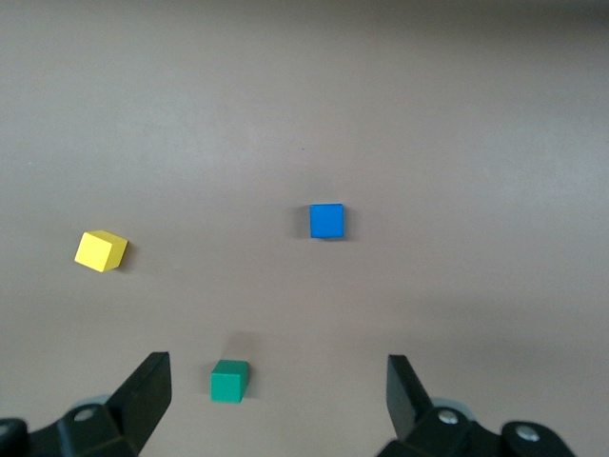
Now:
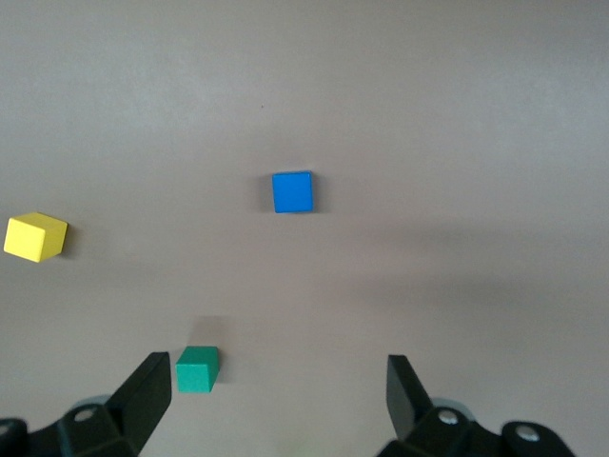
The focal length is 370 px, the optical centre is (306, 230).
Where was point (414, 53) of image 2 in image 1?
[432, 110]
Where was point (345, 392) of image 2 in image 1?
[365, 414]
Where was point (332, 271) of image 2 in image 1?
[357, 295]
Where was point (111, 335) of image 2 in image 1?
[153, 345]
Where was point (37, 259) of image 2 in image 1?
[101, 269]
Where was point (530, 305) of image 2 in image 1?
[540, 335]
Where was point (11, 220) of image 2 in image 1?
[85, 234]
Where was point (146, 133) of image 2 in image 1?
[203, 167]
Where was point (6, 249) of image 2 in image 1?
[76, 259]
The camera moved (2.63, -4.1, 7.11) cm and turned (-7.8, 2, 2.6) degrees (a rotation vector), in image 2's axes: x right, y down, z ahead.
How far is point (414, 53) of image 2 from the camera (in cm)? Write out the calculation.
In image 1: (432, 110)
Lens distortion: small
Without the rotation = (432, 110) rotated by (7.8, -2, -2.6) degrees = (417, 47)
Disparity in y = 47 - 53 = -6 px, too small to triangulate
Depth by eye ~ 47.7 cm
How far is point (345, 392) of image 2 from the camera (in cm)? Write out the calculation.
In image 1: (365, 414)
Lens distortion: small
Without the rotation = (365, 414) rotated by (7.8, -2, -2.6) degrees = (356, 352)
Disparity in y = 352 - 392 = -40 px
Pixels from centre = 352 - 230 = 122 px
Depth = (focal length * move down - pixels from centre * move ahead) / disparity = (370 * (-4.1) - 122 * 7.11) / (-40) = (-1517 - 867.42) / (-40) = -2384.42 / (-40) = 59.6 cm
